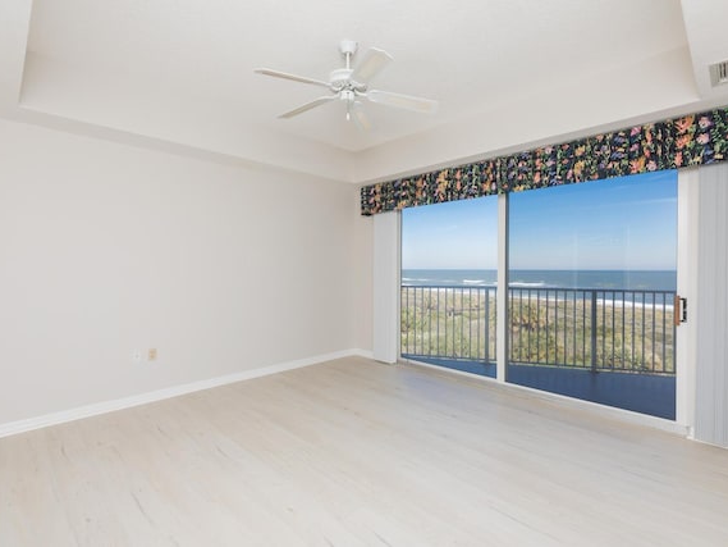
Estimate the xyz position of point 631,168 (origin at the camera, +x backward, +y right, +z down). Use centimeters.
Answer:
(-283, 203, -79)

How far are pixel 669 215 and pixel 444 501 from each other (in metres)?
2.65

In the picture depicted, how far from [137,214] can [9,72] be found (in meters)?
1.36

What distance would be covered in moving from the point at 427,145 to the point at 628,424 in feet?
10.1

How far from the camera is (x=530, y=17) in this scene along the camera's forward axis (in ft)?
7.12

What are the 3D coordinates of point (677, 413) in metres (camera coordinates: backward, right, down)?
(-2.72, 2.29, 1.02)

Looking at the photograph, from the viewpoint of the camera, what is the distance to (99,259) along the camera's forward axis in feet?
10.7

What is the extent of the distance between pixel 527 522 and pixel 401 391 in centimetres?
199

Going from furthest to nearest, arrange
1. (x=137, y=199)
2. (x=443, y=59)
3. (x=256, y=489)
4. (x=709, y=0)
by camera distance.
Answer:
(x=137, y=199) → (x=443, y=59) → (x=256, y=489) → (x=709, y=0)

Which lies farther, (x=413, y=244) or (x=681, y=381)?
(x=413, y=244)

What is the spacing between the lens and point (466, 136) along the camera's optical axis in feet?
12.0

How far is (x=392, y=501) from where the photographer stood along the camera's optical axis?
2.01 meters

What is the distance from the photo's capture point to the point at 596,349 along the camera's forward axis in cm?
358

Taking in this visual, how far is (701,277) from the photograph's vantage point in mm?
2601

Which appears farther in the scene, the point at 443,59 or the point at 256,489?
the point at 443,59

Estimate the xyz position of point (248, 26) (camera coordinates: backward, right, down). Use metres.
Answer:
(-2.31, -0.69, -1.48)

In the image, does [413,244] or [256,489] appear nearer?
[256,489]

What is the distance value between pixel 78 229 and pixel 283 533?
2.85 m

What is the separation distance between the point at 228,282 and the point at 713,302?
413cm

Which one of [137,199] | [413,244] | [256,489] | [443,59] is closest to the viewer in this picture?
[256,489]

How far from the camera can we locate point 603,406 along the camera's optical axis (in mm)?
3103

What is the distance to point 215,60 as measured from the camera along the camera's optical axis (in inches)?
106

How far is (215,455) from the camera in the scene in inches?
99.1
